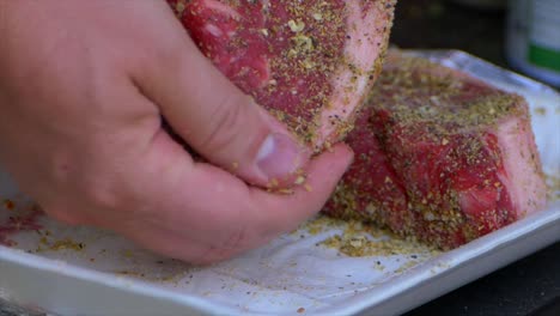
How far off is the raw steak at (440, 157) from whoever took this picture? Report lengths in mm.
Around 666 mm

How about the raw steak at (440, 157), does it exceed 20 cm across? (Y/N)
N

